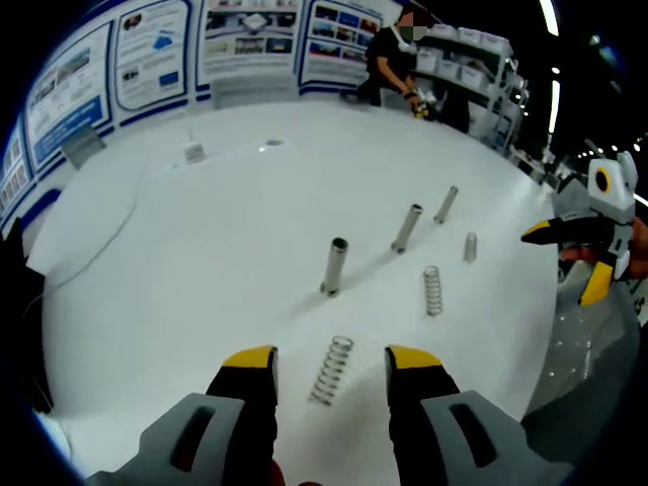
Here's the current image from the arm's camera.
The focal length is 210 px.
The point at (302,281) lies at roughly 7.4 inches from the camera.
From where the picture was taken, the point at (473,231) is about 11.3 inches away.
From the look of it, the point at (490,227) is 12.2 inches from the camera.
Going straight from the point at (179,254) to the point at (316,250) covers 5.8 inches.
In this photo, of the point at (443,149) and the point at (179,254), the more distant one is the point at (443,149).
The camera is separated from the point at (316,250) by 8.5 inches.
The depth of the point at (387,407) is 4.7 inches.
